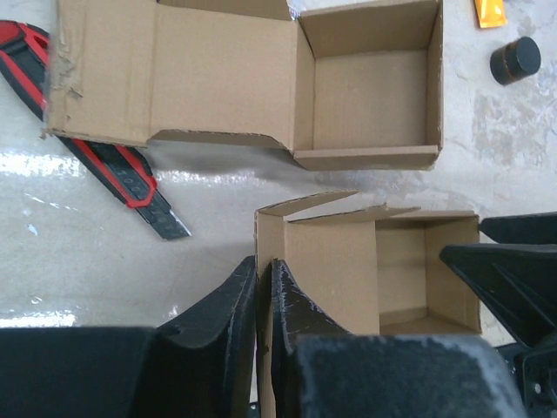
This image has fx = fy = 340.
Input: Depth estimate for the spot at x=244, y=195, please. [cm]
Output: 28 centimeters.
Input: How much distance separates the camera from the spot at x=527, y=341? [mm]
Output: 202 millimeters.
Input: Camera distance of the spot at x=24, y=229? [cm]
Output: 22 centimeters.
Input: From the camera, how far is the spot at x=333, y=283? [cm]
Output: 21 centimeters.
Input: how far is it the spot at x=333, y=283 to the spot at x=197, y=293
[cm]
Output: 11 centimeters.
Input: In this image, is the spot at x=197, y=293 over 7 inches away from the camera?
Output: Yes.
